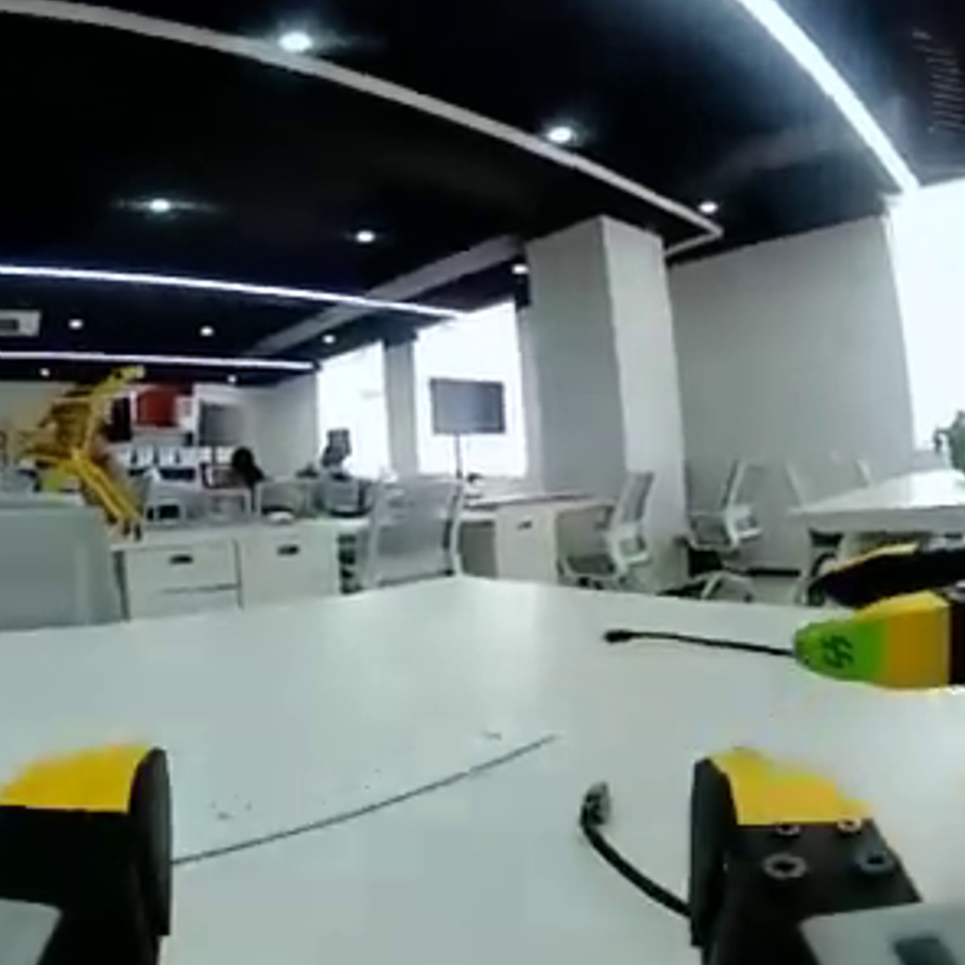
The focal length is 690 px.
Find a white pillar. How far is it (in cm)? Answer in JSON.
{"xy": [601, 327], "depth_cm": 411.8}
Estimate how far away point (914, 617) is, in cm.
15.2
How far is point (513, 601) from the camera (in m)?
0.891
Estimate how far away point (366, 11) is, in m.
2.461
